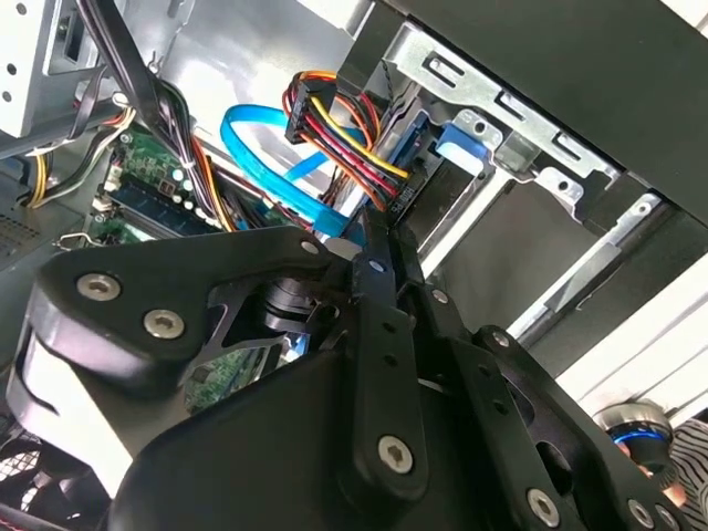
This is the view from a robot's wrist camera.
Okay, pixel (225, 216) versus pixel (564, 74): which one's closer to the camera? pixel (564, 74)
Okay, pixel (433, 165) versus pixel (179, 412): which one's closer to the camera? pixel (179, 412)
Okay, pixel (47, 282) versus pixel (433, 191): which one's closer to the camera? pixel (47, 282)
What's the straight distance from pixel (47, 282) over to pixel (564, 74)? 5.1 in
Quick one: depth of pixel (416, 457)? 2.6 in
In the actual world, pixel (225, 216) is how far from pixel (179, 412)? 8.3 in
